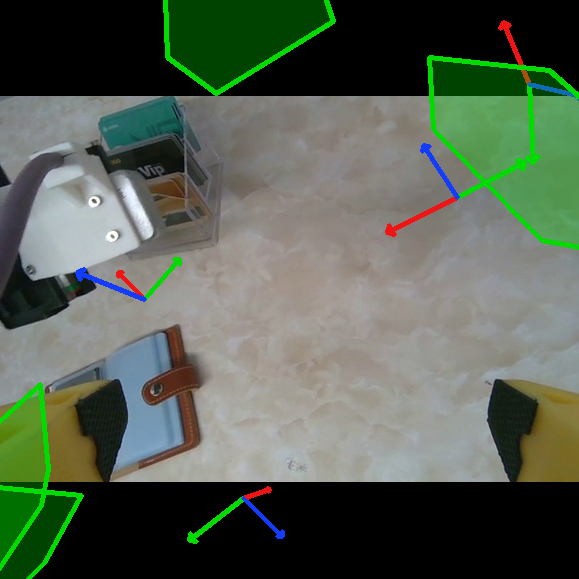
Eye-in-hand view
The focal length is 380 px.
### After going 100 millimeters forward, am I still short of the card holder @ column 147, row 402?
Yes.

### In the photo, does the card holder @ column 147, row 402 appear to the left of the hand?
Yes.

